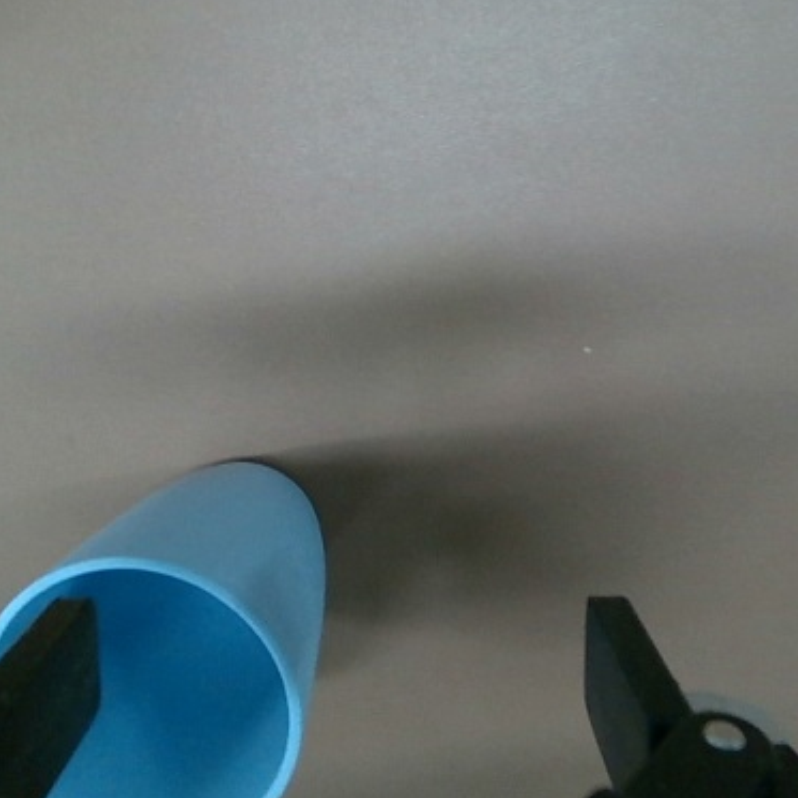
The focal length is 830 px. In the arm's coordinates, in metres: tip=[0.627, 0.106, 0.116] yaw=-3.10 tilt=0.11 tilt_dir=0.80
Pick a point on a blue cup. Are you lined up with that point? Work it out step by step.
Blue cup: pixel (221, 585)
Going straight down, the gripper lands at: (395, 420)
Gap right in the image ≈ -0.032 m
Gap up in the image ≈ -0.007 m
Image right, in the arm's axes = (cos(yaw), sin(yaw)) = (cos(-3.10), sin(-3.10)) = (-0.999, -0.042)
Image up, in the arm's axes = (-sin(yaw), cos(yaw)) = (0.042, -0.999)
Move = gap right × image right + gap up × image up = -0.032 × (-0.999, -0.042) + (-0.007) × (0.042, -0.999) = (0.032, 0.008) m
Target = tip + move = (0.627, 0.106) + (0.032, 0.008) = (0.659, 0.114) m
Length of the move = √(0.032² + 0.008²) = 0.033 m
Lined up (within 0.02 m)? 0.033 ≥ 0.02, so no
